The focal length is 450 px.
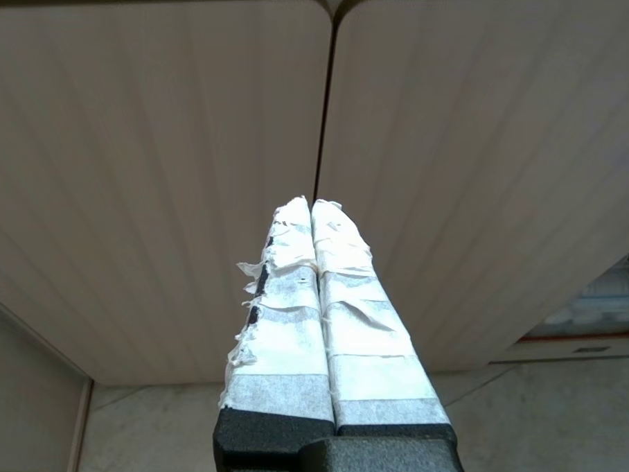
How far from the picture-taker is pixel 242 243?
1.621 ft

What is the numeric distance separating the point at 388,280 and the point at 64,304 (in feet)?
1.445

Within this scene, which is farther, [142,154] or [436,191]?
[436,191]

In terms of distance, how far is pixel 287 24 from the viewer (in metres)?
0.284

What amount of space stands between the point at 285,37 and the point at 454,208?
10.59 inches

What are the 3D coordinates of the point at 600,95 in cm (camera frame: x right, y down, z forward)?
(22.0, -10.8, 36.8)

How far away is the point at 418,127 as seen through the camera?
1.230 feet

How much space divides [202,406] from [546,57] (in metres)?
0.898

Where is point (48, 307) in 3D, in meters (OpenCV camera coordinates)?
(-0.369, 0.099, 0.588)

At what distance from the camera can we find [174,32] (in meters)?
0.277

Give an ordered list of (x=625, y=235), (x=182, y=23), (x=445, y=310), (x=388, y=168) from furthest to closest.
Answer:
(x=445, y=310) → (x=625, y=235) → (x=388, y=168) → (x=182, y=23)

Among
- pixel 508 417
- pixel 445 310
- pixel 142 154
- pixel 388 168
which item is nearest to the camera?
pixel 142 154

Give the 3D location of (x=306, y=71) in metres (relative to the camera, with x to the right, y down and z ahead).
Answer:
(-0.006, -0.114, 0.316)

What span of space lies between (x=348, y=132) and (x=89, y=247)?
0.307 metres

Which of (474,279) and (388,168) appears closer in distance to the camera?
(388,168)

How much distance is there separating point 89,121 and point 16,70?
0.058 metres

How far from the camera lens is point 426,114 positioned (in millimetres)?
364

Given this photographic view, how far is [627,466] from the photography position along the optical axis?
0.980 m

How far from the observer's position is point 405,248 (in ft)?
1.772

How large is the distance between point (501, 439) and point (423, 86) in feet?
2.973

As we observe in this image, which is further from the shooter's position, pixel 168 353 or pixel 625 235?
pixel 168 353

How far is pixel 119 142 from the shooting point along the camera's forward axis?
0.349 m

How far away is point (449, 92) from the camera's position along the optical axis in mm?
348
